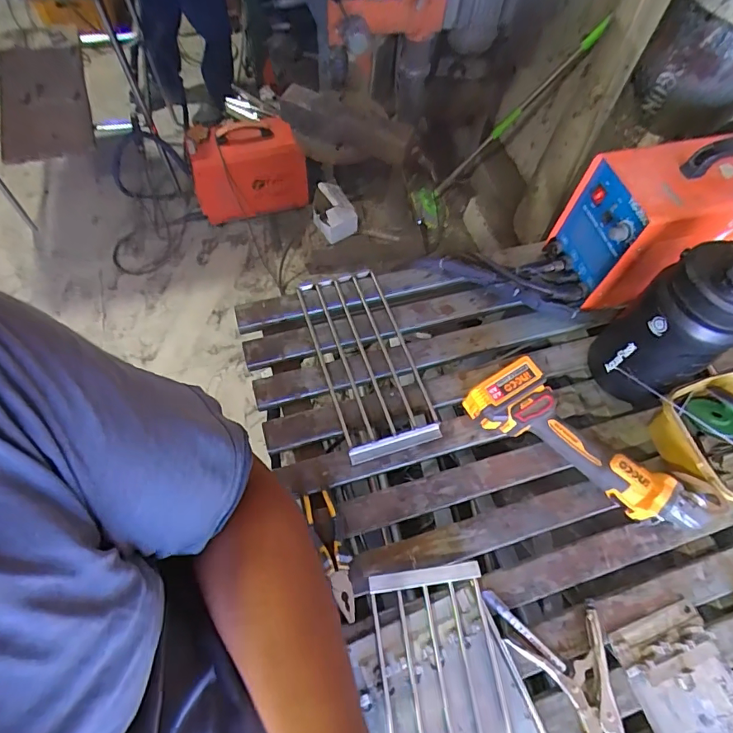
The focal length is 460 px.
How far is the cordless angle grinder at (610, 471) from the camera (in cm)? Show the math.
Edges: (489, 376), (694, 529)
True size: about 38.5 cm
Size in the image = sqrt((694 - 489)^2 + (529 - 376)^2) = 256 px
Distance from the camera = focal length * true size / size in the image = 460 * 38.5 / 256 = 69.2 cm
